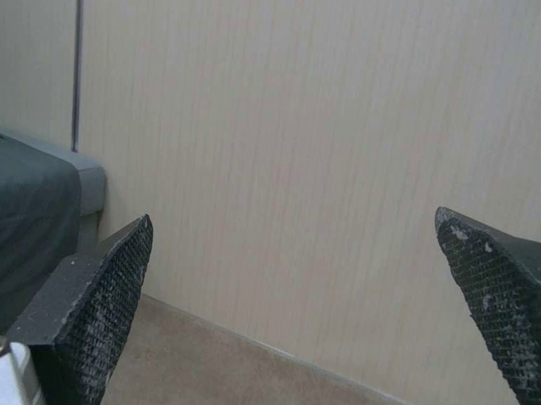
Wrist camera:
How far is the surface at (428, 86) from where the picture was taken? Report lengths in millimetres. About 724 millimetres.
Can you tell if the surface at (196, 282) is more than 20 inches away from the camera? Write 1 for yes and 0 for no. 1
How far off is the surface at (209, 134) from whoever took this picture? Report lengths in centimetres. About 86.8 centimetres.
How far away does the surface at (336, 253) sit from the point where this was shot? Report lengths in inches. About 32.2 inches.
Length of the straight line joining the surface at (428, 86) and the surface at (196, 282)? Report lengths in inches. About 26.5 inches.
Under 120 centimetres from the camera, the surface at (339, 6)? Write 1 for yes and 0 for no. 1
